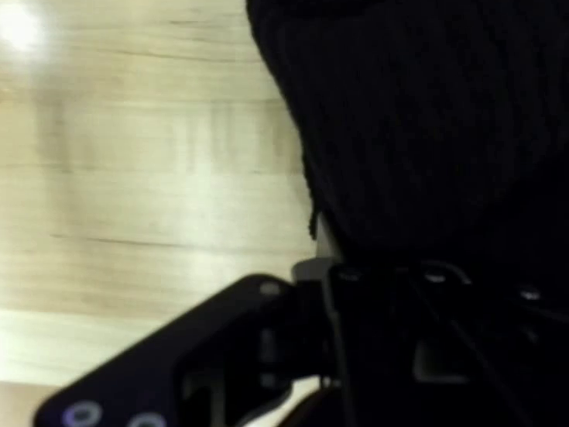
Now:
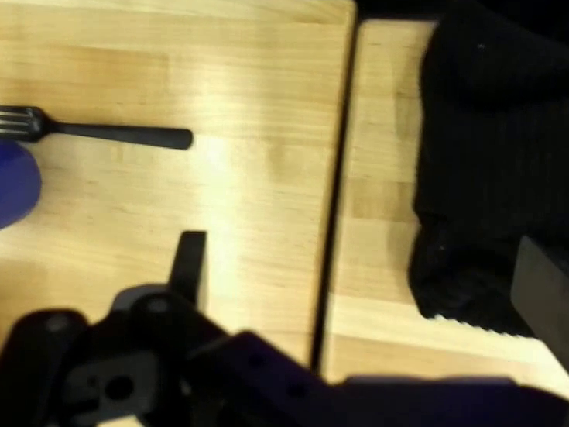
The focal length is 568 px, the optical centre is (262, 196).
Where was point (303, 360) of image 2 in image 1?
out of view
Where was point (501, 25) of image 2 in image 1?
out of view
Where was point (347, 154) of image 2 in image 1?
out of view
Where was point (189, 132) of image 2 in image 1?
out of view
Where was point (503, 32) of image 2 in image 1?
out of view
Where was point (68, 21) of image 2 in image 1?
out of view
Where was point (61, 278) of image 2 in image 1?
out of view
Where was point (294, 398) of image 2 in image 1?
on the gripper
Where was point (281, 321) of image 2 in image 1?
out of view
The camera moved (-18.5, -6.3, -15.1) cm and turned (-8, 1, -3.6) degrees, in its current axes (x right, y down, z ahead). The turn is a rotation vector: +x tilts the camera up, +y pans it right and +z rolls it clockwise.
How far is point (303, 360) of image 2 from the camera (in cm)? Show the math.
In image 1: out of view, so can't triangulate
Depth ≈ 38.6 cm
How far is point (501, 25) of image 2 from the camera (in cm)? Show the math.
In image 1: out of view, so can't triangulate
Depth ≈ 31.4 cm
